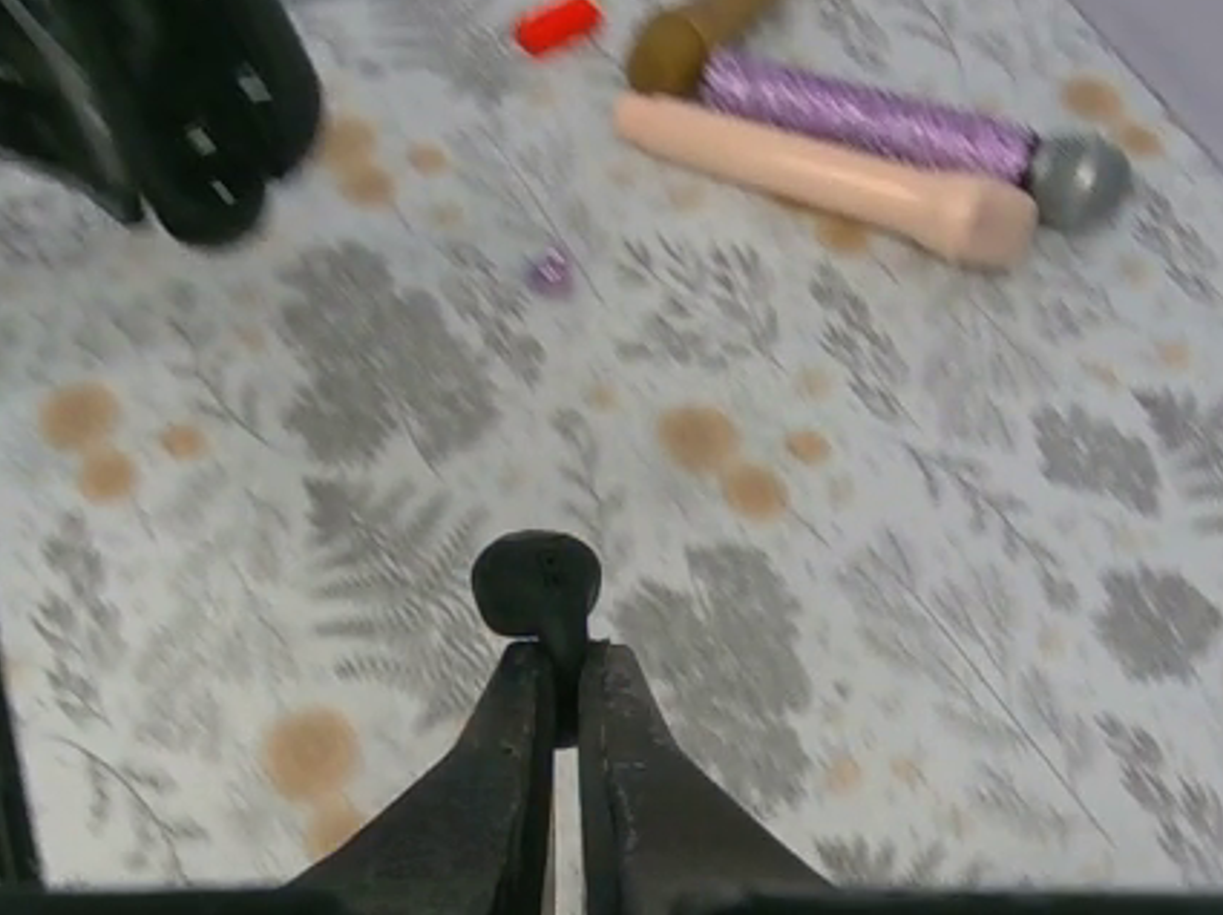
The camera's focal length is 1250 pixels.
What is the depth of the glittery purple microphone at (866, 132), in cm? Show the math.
Physical span ≈ 23.5 cm
Endpoints: (699, 93), (1122, 192)
Apparent span = √((1122 - 699)² + (192 - 93)²) = 434 px
Depth = focal length · physical span / apparent span = 1250 · 23.5 / 434 = 67.7 cm
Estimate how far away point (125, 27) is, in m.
0.26
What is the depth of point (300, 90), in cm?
24.6
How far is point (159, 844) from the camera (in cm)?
50.6
